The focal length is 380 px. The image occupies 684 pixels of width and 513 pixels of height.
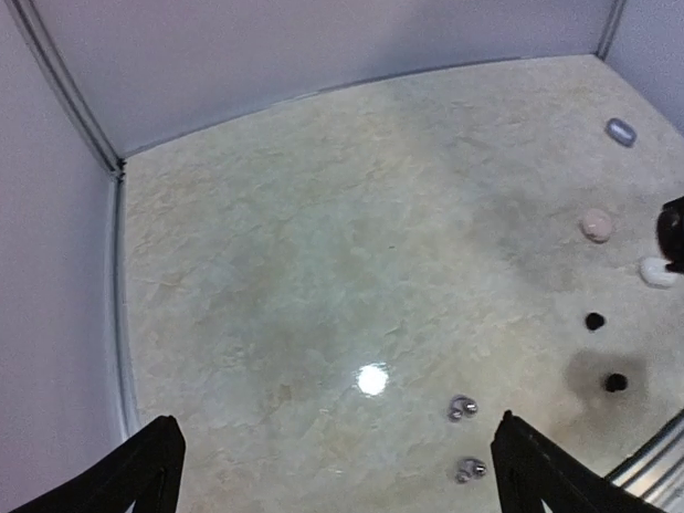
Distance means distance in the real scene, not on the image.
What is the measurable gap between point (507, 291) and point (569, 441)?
0.630ft

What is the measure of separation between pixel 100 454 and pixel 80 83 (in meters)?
0.537

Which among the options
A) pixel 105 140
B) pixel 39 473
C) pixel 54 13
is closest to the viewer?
pixel 39 473

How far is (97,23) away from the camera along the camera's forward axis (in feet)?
1.299

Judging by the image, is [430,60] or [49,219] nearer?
[49,219]

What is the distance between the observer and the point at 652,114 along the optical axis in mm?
603

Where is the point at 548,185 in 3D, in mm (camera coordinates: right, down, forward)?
(310, -106, 501)

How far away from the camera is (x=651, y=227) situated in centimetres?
45.4

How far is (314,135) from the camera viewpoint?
0.572m

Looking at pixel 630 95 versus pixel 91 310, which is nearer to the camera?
pixel 91 310

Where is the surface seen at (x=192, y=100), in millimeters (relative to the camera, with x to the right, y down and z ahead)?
(-255, -267, 573)

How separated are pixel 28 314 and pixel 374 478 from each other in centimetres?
38.9

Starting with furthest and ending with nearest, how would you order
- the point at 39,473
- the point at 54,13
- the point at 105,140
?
1. the point at 105,140
2. the point at 54,13
3. the point at 39,473

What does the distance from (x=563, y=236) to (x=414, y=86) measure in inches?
14.63

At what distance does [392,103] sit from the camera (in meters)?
0.606

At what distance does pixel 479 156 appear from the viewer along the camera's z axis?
53.5cm

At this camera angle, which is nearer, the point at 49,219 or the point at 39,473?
the point at 39,473

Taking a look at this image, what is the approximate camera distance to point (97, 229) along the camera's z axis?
50.4 centimetres

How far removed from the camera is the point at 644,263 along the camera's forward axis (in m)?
0.408

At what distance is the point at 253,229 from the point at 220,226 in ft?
0.162

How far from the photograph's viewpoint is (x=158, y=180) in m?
0.543

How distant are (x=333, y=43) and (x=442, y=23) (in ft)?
0.713

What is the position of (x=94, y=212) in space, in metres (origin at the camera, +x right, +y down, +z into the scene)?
(-0.390, -0.068, 0.504)
